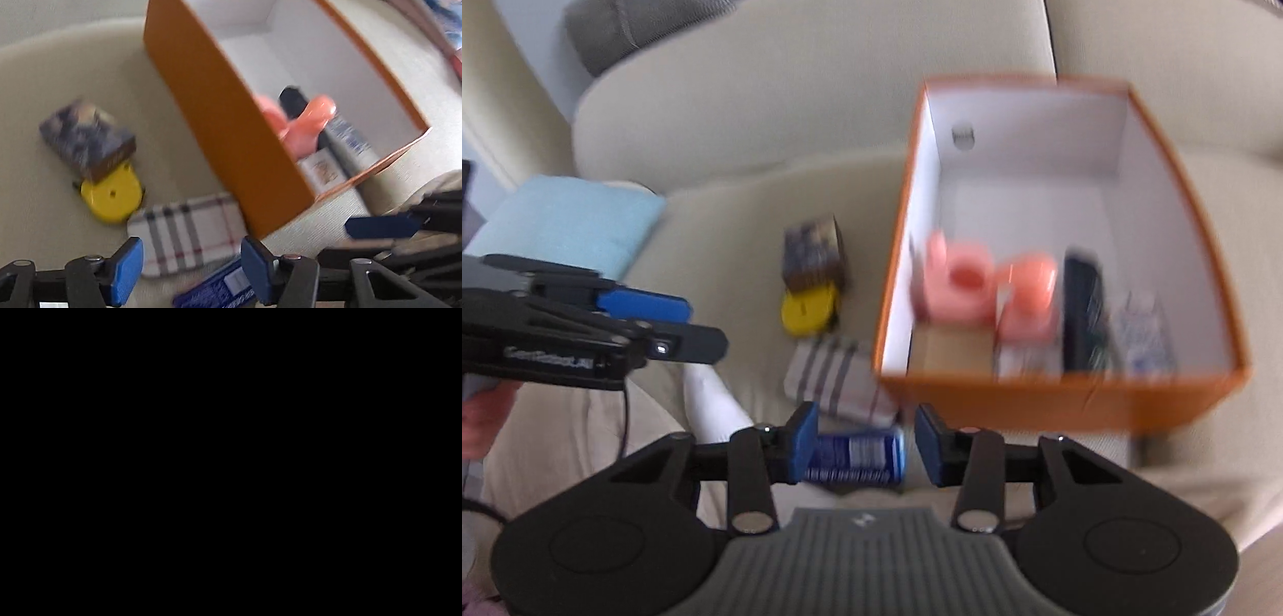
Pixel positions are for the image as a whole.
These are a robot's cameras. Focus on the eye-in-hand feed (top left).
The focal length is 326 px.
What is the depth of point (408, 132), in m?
0.31
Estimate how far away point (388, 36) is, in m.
0.60
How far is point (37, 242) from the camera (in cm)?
26.1
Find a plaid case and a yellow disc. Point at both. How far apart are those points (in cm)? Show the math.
Plaid case: at (186, 233), depth ≈ 28.4 cm
Yellow disc: at (112, 198), depth ≈ 28.6 cm
Offset in the image plane ≈ 7.3 cm
Depth offset = 28.6 − 28.4 = 0.2 cm
Total distance = √(offset in the image plane² + depth offset²) = √(7.3² + 0.2²) = 7.3 cm
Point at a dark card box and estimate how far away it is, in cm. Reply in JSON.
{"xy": [88, 137], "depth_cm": 28.9}
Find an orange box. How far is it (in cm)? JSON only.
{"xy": [225, 120], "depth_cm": 28.8}
